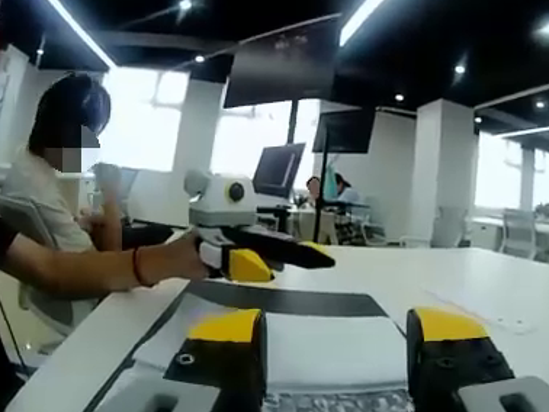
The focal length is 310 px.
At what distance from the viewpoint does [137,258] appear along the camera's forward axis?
16.11 inches

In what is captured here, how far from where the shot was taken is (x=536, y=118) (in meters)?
3.757

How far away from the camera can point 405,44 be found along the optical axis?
121.96 inches

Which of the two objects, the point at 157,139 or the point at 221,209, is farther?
the point at 157,139

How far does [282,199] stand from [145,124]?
435.0 centimetres

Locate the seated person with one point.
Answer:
[55, 195]

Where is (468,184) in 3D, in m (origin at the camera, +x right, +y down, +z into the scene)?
(3.054, -0.273, 4.166)

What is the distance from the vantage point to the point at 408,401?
0.705ft

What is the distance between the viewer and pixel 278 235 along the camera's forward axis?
354 mm

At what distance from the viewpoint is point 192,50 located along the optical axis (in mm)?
3997

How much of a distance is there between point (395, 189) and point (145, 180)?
4180 mm

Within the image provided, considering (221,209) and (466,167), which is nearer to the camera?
(221,209)

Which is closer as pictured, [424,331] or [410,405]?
[424,331]

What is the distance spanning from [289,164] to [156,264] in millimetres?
852

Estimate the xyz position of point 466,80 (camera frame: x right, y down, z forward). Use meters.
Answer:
(2.704, -1.773, 3.472)

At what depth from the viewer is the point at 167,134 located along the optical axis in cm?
474.7

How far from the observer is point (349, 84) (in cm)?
452.9

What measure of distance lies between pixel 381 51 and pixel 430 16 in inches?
38.09
